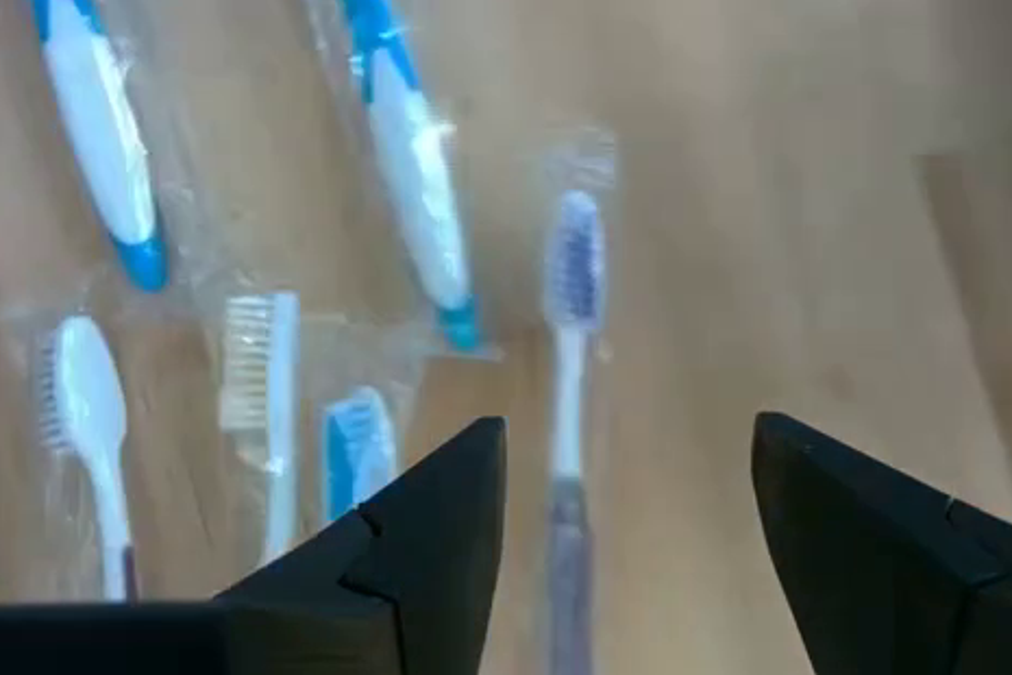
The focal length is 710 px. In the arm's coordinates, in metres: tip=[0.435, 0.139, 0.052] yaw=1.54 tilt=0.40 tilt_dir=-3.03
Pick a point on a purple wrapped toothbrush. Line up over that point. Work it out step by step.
Purple wrapped toothbrush: pixel (569, 382)
Going straight down, the gripper lands at: (635, 418)
Gap right in the picture ≈ -0.015 m
Gap up in the picture ≈ 0.009 m
Picture right, in the arm's axes = (cos(yaw), sin(yaw)) = (cos(1.54), sin(1.54)) = (0.031, 1.000)
Picture up, in the arm's axes = (-sin(yaw), cos(yaw)) = (-1.000, 0.031)
Move = gap right · picture right + gap up · picture up = -0.015 · (0.031, 1.000) + 0.009 · (-1.000, 0.031) = (-0.009, -0.015) m
Goal = tip + move = (0.435, 0.139) + (-0.009, -0.015) = (0.426, 0.124) m
Distance to move = √((-0.009)² + (-0.015)²) = 0.017 m
Lined up already (within 0.02 m)? 0.017 < 0.02, so yes
